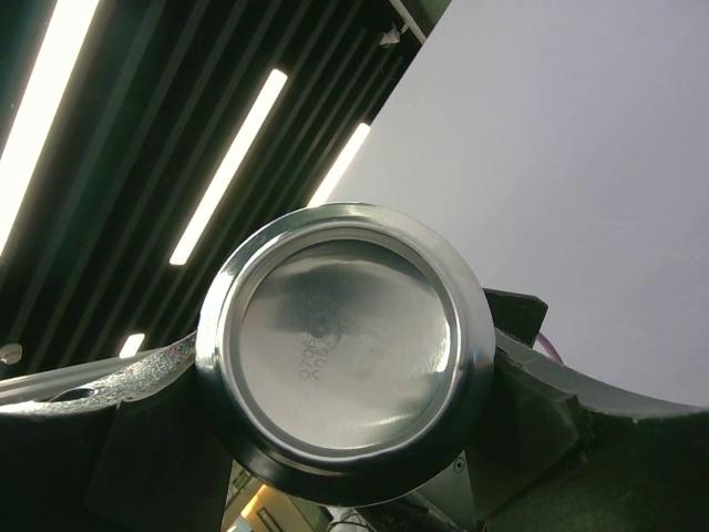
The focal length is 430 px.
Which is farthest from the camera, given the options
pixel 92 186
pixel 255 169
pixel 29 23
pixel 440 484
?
pixel 255 169

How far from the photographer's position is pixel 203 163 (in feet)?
7.71

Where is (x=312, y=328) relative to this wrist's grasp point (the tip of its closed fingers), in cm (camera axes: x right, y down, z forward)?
(-0.7, -0.3, -5.3)

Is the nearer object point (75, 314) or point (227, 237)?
point (75, 314)

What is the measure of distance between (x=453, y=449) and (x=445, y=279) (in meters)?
0.04

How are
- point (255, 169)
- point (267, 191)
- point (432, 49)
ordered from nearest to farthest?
point (432, 49)
point (255, 169)
point (267, 191)

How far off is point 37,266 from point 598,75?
88.73 inches

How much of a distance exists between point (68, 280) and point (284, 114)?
1481 millimetres

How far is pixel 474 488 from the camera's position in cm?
11.2

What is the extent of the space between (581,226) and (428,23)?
8.691 ft

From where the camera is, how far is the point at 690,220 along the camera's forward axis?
0.60 metres

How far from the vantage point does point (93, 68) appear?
1.60 meters

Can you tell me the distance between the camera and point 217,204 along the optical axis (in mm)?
2574

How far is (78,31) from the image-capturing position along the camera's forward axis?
57.64 inches

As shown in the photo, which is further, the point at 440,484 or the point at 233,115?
the point at 233,115

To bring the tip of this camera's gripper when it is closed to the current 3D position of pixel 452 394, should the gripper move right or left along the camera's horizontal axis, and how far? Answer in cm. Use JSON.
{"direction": "right", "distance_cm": 2.2}

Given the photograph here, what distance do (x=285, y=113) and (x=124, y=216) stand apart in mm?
1085

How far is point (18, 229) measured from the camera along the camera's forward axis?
5.951 feet

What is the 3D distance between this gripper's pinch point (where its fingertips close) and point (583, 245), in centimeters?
63.4

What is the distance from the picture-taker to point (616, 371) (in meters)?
0.65

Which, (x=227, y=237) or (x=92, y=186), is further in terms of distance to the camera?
(x=227, y=237)

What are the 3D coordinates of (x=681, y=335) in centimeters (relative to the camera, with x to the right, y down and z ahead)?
(46.8, 9.7, 61.2)

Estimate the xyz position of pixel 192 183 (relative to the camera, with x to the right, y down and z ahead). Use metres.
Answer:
(-0.892, -0.462, 2.372)

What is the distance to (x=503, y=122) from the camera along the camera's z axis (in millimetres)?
725

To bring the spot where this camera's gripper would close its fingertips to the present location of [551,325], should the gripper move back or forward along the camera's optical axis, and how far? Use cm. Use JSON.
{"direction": "forward", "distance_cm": 54.6}

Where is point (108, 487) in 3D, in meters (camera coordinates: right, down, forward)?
(-0.035, 0.031, 0.060)

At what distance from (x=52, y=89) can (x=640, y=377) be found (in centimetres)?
191.1
